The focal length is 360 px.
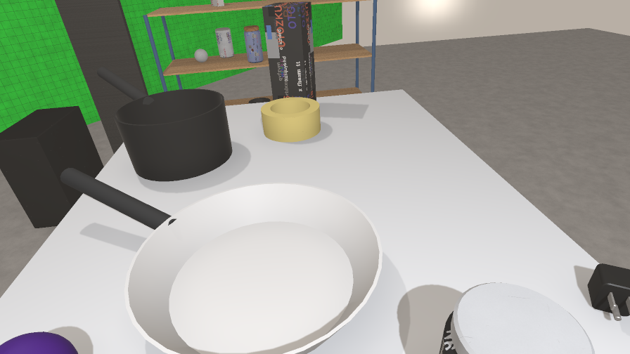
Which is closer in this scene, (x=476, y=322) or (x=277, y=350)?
(x=476, y=322)

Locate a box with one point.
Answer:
[290, 49]

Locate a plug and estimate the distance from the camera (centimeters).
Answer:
(610, 290), 30.5 centimeters

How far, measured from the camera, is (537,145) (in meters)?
2.146

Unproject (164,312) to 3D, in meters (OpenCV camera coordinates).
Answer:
(-0.140, 0.125, 0.331)

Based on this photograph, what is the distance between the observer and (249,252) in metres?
0.403

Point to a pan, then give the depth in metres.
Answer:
[246,267], 0.383 metres

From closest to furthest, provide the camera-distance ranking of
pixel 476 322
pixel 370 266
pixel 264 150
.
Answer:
pixel 476 322, pixel 370 266, pixel 264 150

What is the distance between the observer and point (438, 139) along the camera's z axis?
63.3cm

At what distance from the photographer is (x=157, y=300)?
33.5 cm

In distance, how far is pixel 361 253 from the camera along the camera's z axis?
36.6 centimetres

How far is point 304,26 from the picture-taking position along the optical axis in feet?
2.258

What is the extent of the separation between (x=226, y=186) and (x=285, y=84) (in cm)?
29.8

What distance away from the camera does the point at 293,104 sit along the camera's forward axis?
2.348ft

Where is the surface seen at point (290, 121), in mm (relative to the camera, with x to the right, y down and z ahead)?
(-44, -98, 635)

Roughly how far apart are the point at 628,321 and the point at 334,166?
38.2cm

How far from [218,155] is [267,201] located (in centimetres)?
17.7

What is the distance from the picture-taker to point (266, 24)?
68.7 cm

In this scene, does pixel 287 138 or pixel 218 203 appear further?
pixel 287 138

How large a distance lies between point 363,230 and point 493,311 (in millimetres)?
182
